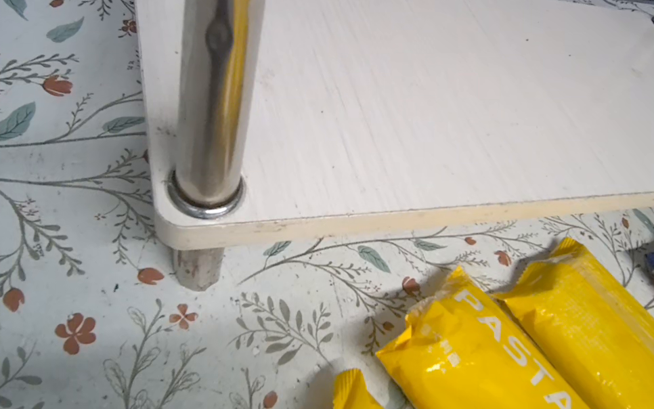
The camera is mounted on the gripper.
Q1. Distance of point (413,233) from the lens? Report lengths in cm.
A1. 29.2 cm.

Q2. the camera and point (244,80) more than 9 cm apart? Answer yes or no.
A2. Yes.

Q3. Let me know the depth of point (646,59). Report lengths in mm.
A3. 391 mm.

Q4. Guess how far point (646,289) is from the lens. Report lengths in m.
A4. 0.329 m.

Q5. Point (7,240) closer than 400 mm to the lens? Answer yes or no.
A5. Yes.

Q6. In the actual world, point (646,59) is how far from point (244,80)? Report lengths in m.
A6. 0.395 m.

